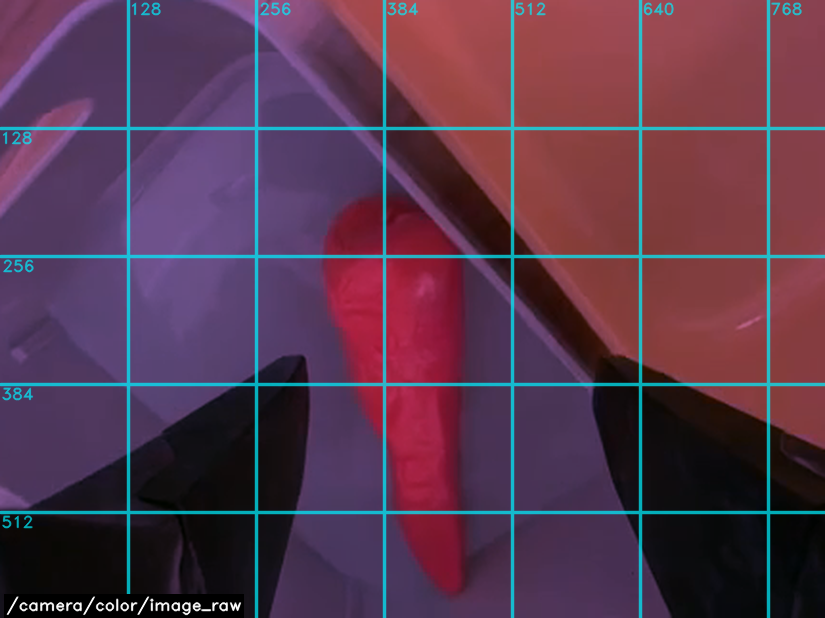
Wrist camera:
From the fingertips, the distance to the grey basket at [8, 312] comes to 14 cm.
